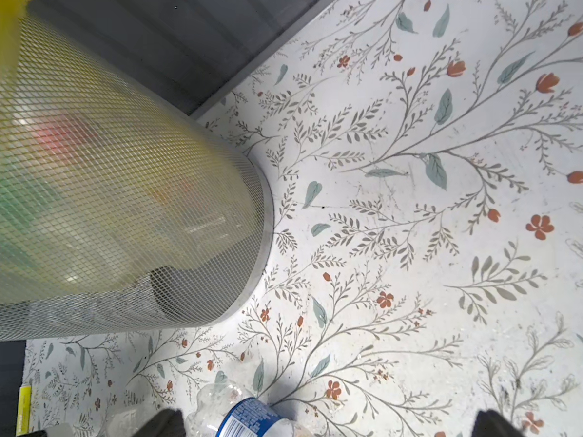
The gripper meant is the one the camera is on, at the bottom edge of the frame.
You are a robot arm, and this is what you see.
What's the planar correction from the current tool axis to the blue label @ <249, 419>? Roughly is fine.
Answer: 71 millimetres to the left / 164 millimetres down
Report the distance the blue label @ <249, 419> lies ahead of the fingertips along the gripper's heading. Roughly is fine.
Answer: 125 millimetres
